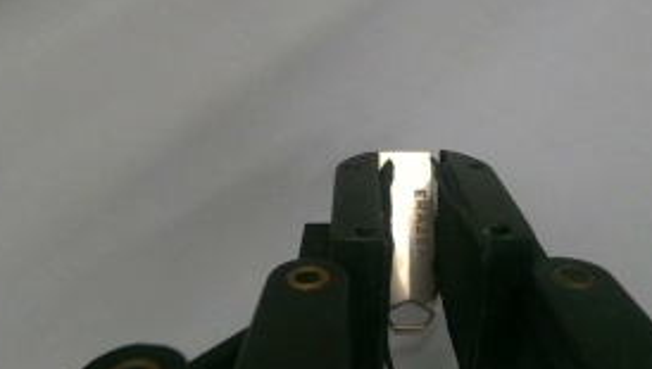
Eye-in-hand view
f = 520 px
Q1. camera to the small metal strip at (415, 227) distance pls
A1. 3.6 inches

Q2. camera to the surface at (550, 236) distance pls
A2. 4.9 inches

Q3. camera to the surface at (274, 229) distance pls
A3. 5.0 inches

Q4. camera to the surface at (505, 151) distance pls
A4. 5.1 inches

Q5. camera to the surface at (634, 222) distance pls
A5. 4.9 inches

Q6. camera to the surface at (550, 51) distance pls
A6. 5.5 inches

